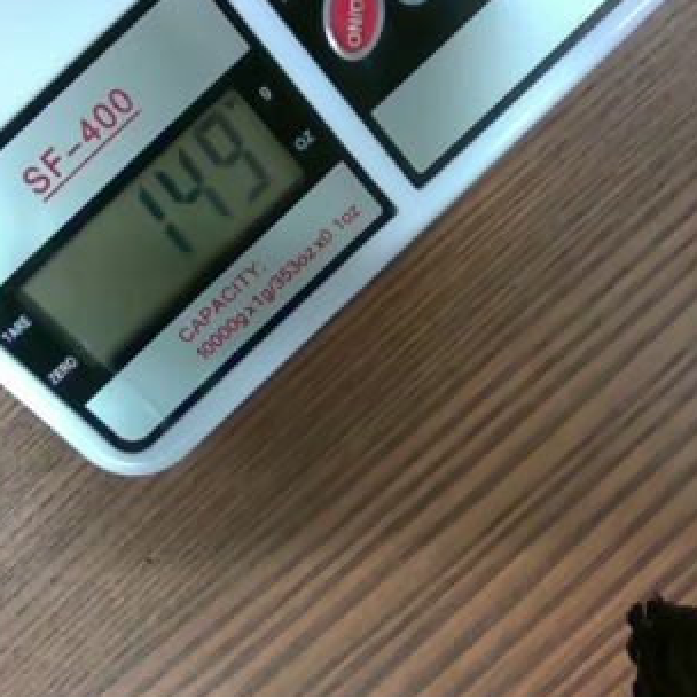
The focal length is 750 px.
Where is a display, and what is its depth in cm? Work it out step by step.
Position in the image: (212, 184)
Edge pixels: (62, 327), (270, 130)
Apparent size = √((270 - 62)² + (327 - 130)²) = 286 px
Actual size ≈ 5.0 cm
Distance from the camera = focal length × actual size / apparent size = 750 × 5.0 / 286 = 13.1 cm
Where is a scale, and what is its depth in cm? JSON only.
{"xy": [127, 150], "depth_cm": 12.5}
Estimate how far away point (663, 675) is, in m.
0.095
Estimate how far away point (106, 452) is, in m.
0.137
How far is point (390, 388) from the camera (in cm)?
16.2
